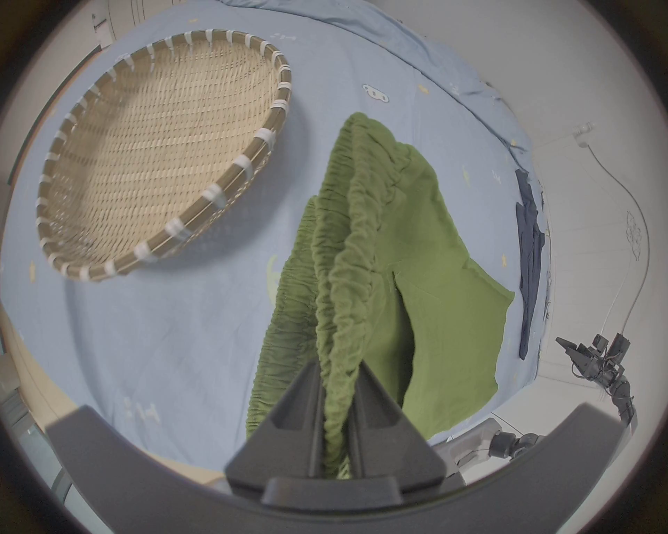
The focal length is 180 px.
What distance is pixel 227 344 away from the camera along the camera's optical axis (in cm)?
15.1

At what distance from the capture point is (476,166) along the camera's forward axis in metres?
0.324

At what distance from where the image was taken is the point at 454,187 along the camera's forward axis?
27.8 centimetres

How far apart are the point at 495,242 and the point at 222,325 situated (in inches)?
20.78

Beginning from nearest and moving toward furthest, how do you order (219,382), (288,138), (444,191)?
(219,382)
(288,138)
(444,191)

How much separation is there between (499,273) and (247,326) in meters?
0.501

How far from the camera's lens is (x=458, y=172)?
28.9cm

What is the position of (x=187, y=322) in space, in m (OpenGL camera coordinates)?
(-0.140, -0.054, -0.139)

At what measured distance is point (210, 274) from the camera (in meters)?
0.149

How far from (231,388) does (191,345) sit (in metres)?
0.060

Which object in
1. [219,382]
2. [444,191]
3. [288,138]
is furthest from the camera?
[444,191]

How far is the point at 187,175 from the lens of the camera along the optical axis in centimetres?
14.3

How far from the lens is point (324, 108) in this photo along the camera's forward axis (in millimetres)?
197

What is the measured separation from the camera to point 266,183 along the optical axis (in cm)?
17.0

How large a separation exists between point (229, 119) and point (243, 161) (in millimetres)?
112

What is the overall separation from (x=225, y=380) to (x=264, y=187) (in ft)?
0.664

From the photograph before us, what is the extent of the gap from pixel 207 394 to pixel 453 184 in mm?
478

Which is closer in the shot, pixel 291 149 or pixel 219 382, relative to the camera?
pixel 219 382

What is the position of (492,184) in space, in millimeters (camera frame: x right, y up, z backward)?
(415, 216, -348)

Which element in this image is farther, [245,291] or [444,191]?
[444,191]

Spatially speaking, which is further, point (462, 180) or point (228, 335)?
point (462, 180)

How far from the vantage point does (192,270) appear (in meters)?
0.143

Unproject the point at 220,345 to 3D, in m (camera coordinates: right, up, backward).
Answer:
(-0.109, -0.076, -0.149)
